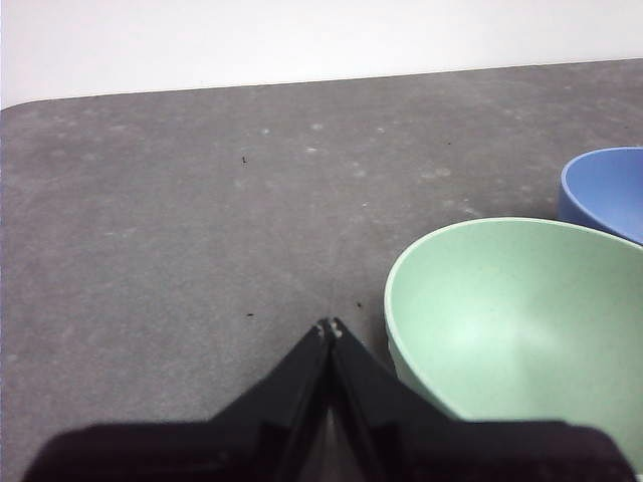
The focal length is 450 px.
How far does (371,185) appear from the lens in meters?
0.457

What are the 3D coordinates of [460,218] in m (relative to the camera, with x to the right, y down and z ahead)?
(0.116, -0.020, 0.402)

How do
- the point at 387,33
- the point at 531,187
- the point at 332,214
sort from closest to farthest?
1. the point at 332,214
2. the point at 531,187
3. the point at 387,33

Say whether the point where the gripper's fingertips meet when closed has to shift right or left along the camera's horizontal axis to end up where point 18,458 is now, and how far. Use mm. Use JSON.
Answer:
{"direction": "left", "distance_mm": 157}

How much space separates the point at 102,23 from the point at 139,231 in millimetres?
437

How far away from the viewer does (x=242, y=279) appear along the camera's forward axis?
0.341m

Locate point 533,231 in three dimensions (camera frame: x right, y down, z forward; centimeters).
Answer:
(11.5, -0.6, 25.7)

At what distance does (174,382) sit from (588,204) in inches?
12.07

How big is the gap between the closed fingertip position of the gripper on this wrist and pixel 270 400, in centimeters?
4.8

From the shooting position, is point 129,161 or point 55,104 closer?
point 129,161

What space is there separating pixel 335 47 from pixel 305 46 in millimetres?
47

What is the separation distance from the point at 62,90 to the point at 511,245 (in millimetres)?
718

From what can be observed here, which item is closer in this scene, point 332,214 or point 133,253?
point 133,253

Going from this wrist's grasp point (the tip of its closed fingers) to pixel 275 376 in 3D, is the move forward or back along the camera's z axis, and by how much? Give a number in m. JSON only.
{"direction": "back", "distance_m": 0.038}

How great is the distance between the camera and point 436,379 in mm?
243

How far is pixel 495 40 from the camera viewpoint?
2.492 ft

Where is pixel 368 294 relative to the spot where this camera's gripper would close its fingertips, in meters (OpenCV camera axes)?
(0.028, 0.011, 0.191)

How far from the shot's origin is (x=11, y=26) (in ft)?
2.110

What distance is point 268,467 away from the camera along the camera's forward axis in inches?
2.41

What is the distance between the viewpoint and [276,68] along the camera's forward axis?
2.411 ft

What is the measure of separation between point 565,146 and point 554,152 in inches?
0.93

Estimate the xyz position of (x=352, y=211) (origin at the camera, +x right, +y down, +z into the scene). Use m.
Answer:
(0.021, -0.028, 0.416)

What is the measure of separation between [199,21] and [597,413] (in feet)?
2.276

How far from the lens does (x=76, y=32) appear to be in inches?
26.08

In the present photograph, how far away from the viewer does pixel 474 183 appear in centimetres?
45.4

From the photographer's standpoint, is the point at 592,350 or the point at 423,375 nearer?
the point at 423,375

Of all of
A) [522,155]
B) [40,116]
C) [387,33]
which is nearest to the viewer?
[522,155]
